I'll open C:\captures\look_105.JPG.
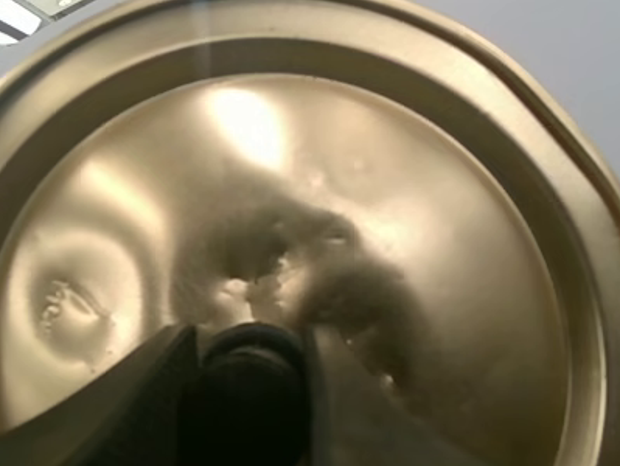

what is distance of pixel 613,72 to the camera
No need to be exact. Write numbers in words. thirty-three centimetres
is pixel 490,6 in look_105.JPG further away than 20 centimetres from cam yes
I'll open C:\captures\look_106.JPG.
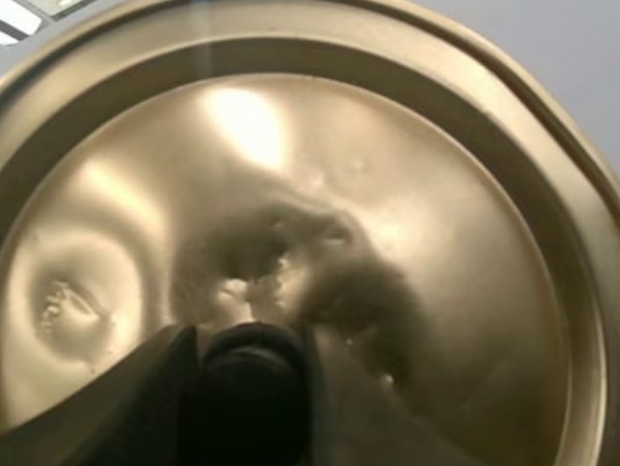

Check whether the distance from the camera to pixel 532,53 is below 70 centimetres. yes
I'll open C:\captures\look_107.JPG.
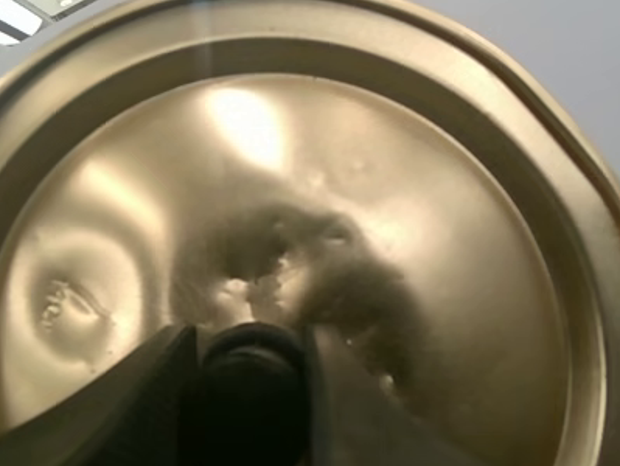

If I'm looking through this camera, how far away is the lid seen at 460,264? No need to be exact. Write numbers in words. fourteen centimetres
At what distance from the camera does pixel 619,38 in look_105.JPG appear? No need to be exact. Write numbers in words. thirty-three centimetres
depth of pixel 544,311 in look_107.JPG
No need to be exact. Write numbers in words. thirteen centimetres
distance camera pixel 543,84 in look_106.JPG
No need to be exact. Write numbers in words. thirty-two centimetres
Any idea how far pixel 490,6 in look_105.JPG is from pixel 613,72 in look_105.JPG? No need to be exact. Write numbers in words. eight centimetres
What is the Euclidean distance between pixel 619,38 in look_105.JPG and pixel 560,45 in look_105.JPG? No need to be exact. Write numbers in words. three centimetres
